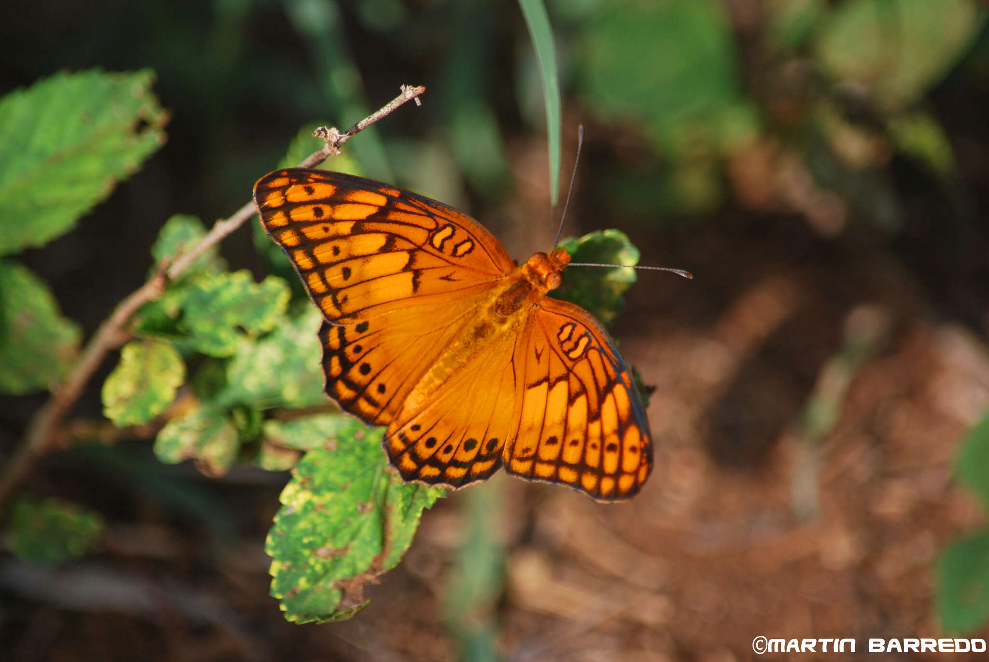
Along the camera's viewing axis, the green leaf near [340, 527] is thirteen centimetres out.
